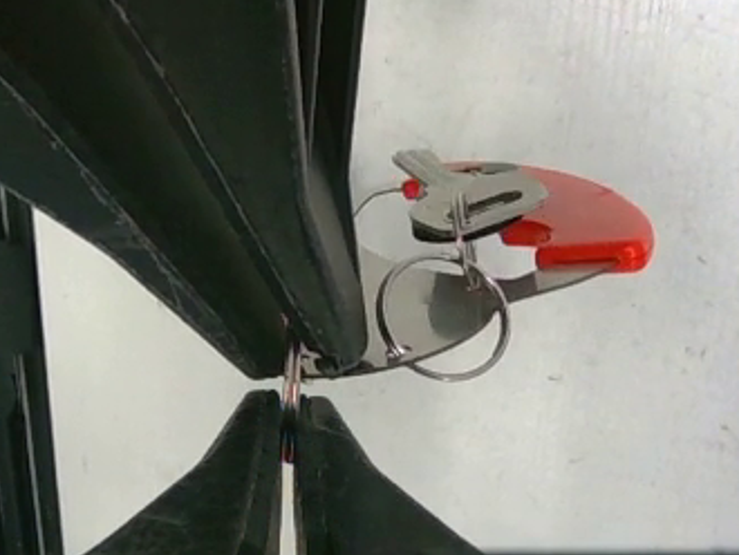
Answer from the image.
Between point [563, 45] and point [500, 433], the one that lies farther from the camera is point [500, 433].
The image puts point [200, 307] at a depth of 119 mm.
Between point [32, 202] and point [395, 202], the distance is 256 mm.
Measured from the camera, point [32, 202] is 100 mm away.
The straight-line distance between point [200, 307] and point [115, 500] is 327 mm.
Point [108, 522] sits 419 mm from the camera.
